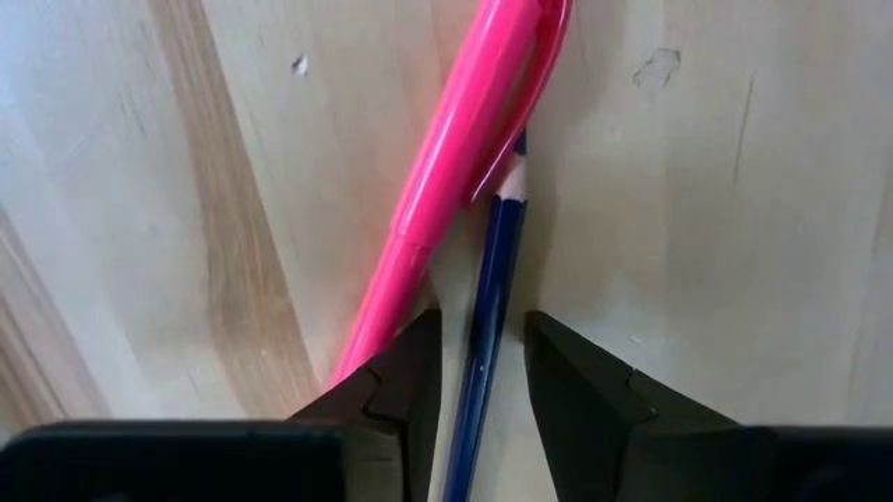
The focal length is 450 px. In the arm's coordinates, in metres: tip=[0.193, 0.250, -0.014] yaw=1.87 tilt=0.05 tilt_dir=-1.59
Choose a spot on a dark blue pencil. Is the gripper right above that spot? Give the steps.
Dark blue pencil: pixel (487, 314)
Going straight down, the gripper lands at: (491, 333)
Error right in the picture ≈ -0.001 m
Error up in the picture ≈ 0.008 m
Picture right, in the arm's axes = (cos(yaw), sin(yaw)) = (cos(1.87), sin(1.87)) = (-0.295, 0.956)
Picture up, in the arm's axes = (-sin(yaw), cos(yaw)) = (-0.956, -0.295)
Move = error right · picture right + error up · picture up = -0.001 · (-0.295, 0.956) + 0.008 · (-0.956, -0.295) = (-0.007, -0.003) m
Target = tip + move = (0.193, 0.250) + (-0.007, -0.003) = (0.186, 0.247) m
Length of the move = √((-0.007)² + (-0.003)²) = 0.008 m
Lined up (within 0.02 m)? 0.008 < 0.02, so yes
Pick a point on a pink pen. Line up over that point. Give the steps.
Pink pen: pixel (449, 168)
Going straight down, the gripper lands at: (491, 333)
Error right in the picture ≈ -0.009 m
Error up in the picture ≈ 0.041 m
Picture right, in the arm's axes = (cos(yaw), sin(yaw)) = (cos(1.87), sin(1.87)) = (-0.295, 0.956)
Picture up, in the arm's axes = (-sin(yaw), cos(yaw)) = (-0.956, -0.295)
Move = error right · picture right + error up · picture up = -0.009 · (-0.295, 0.956) + 0.041 · (-0.956, -0.295) = (-0.037, -0.021) m
Target = tip + move = (0.193, 0.250) + (-0.037, -0.021) = (0.156, 0.229) m
Length of the move = √((-0.037)² + (-0.021)²) = 0.043 m
Lined up to begin with (within 0.02 m)? 0.043 ≥ 0.02, so no
